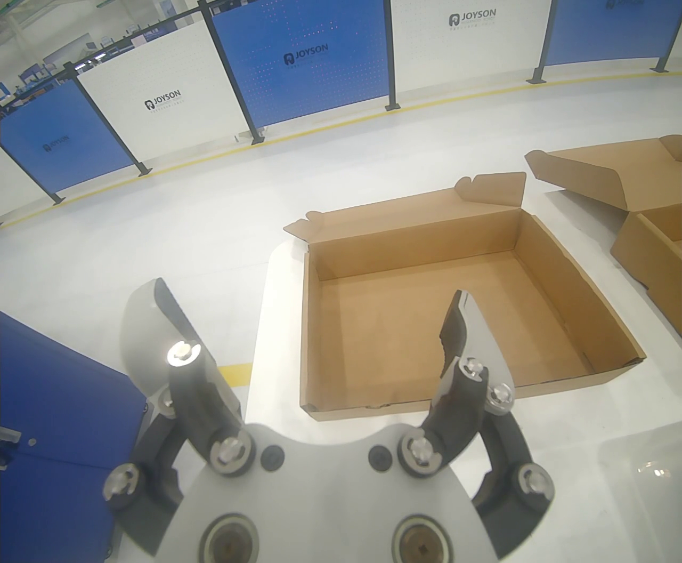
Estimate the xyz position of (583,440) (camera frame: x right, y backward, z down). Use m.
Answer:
(0.245, -0.224, 0.154)

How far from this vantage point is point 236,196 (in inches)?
84.83

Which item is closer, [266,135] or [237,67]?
[237,67]

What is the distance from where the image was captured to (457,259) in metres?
0.391

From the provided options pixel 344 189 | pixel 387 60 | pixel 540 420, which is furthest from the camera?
pixel 387 60

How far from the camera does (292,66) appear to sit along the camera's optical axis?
7.787ft

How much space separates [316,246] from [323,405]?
8.55 inches

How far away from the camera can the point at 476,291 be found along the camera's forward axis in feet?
1.146

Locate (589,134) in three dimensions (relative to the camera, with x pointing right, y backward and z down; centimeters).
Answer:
(193.1, -172.5, -109.5)

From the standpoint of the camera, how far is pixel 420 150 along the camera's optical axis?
2030mm

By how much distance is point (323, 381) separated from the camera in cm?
30.9

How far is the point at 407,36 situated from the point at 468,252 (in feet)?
9.536

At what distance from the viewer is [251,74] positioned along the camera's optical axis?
7.884 ft

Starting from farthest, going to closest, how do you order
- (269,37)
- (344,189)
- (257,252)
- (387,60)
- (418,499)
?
(387,60) → (269,37) → (344,189) → (257,252) → (418,499)

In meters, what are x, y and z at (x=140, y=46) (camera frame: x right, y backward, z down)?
(-1.742, -2.120, -2.152)

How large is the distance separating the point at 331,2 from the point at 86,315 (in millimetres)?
3059

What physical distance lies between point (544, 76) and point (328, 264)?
3809mm

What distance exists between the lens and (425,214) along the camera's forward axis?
1.347 feet

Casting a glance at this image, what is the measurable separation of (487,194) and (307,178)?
1860 mm

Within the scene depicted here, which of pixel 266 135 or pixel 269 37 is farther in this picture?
pixel 266 135

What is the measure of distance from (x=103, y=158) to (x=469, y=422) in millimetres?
4194

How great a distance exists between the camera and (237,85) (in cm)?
246.9

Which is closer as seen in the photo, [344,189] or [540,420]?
[540,420]
